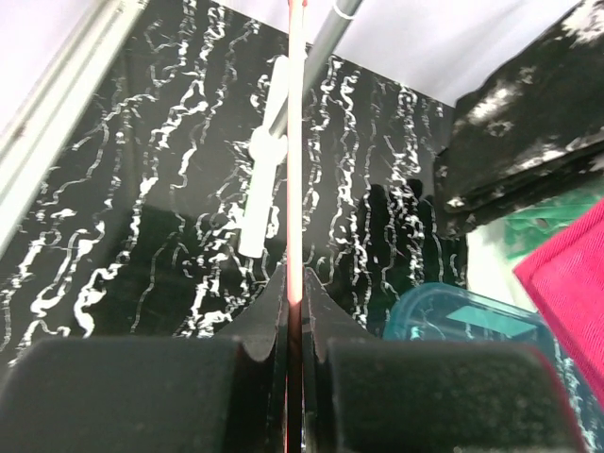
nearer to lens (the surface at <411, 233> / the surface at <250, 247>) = the surface at <250, 247>
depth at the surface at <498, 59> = 26.8 inches
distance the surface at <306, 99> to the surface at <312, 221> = 9.4 inches
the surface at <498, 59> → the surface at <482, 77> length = 1.8 inches
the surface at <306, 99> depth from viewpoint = 25.6 inches
